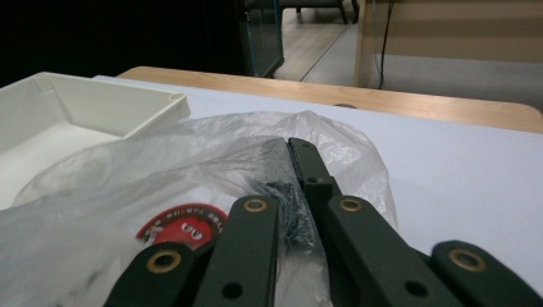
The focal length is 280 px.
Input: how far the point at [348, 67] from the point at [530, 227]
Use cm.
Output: approx. 206.1 centimetres
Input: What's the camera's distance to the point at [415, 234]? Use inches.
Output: approx. 9.1 inches
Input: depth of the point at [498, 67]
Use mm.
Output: approx. 1857 millimetres
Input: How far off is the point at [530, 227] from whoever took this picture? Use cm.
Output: approx. 22.5 centimetres
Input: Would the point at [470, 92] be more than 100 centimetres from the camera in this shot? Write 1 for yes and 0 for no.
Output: 1
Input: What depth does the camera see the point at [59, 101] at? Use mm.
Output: approx. 437 millimetres
